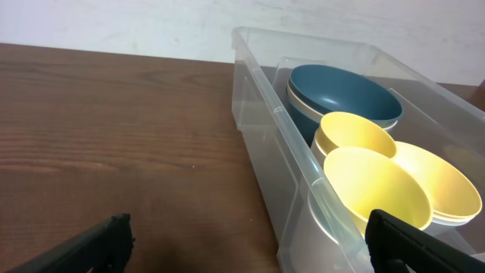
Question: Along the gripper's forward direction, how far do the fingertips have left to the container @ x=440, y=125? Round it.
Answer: 22 cm

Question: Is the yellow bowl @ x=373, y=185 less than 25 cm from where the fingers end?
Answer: Yes

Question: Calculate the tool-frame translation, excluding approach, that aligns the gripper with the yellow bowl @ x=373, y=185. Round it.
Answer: 10 cm right / 5 cm down

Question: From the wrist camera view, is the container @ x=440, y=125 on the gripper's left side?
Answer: No

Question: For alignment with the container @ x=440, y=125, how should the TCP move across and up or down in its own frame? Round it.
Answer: 26 cm right / 6 cm down

